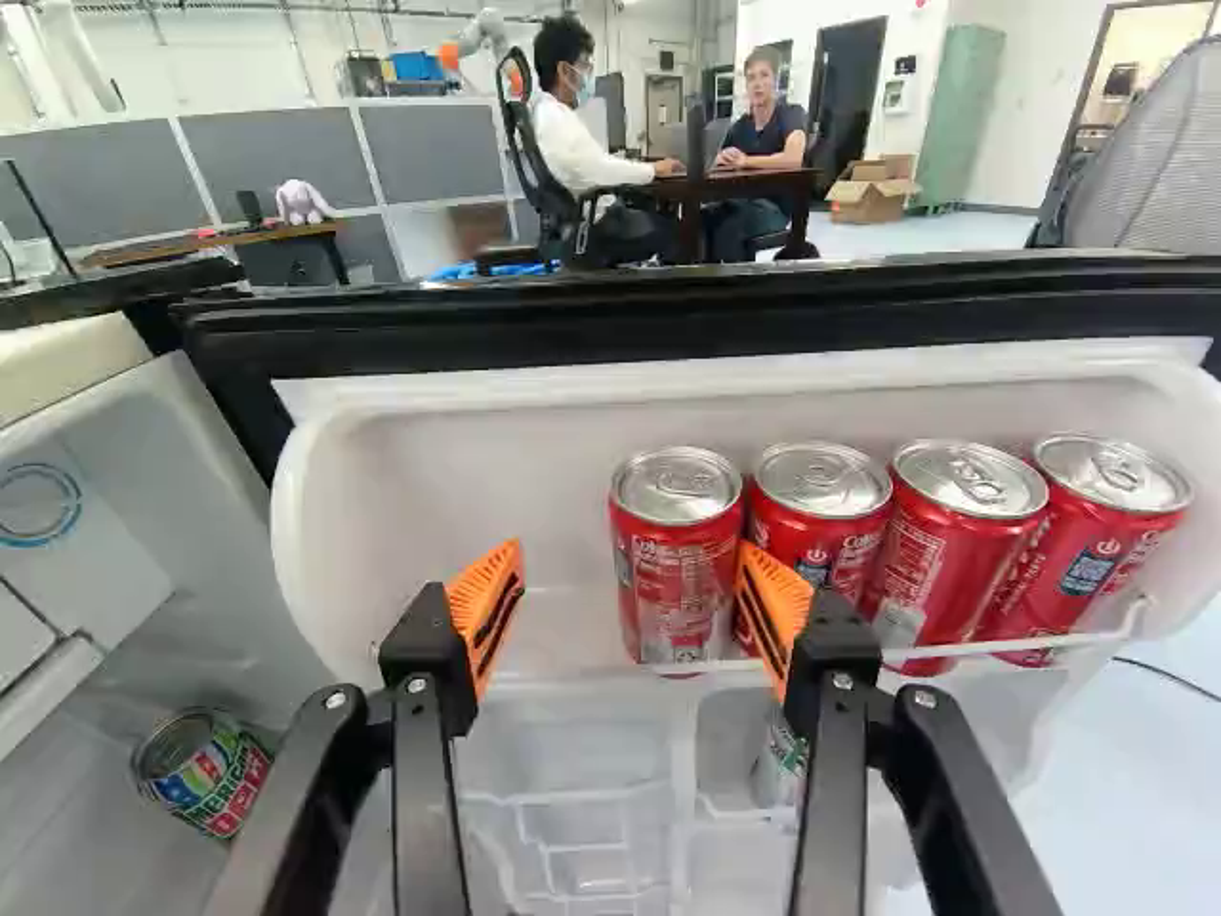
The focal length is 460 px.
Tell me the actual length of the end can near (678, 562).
0.099 m

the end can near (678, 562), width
0.050 m

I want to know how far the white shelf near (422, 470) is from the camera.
0.212 m

